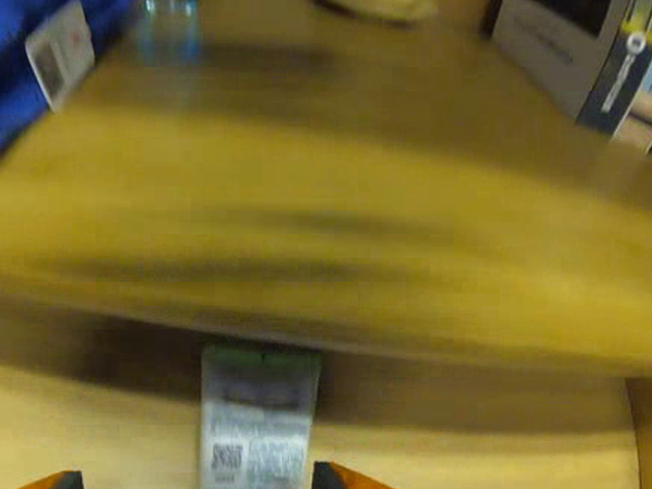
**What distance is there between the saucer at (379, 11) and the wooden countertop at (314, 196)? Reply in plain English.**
A string stretched from the saucer at (379, 11) to the wooden countertop at (314, 196) would measure 9.3 inches.

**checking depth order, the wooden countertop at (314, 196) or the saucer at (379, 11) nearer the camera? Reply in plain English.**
Between the wooden countertop at (314, 196) and the saucer at (379, 11), the lens is nearest to the wooden countertop.

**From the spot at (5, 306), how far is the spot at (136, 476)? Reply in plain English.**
The vector from the spot at (5, 306) to the spot at (136, 476) has a length of 4.9 inches.

